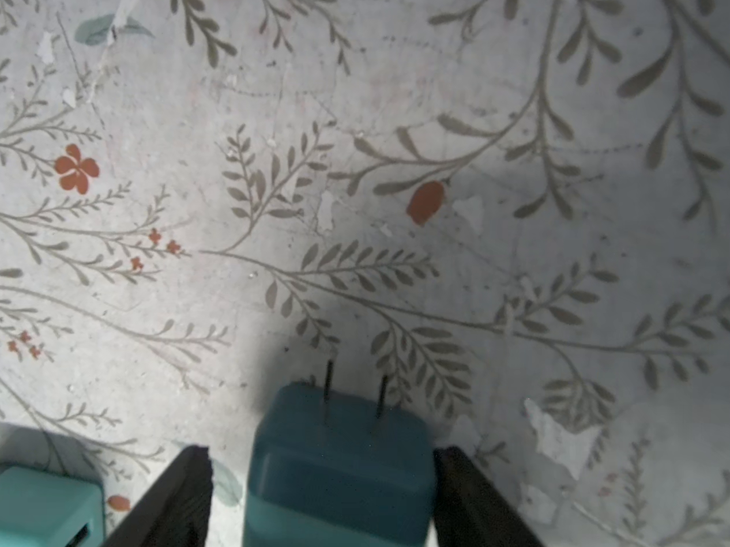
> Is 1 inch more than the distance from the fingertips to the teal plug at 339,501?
Yes.
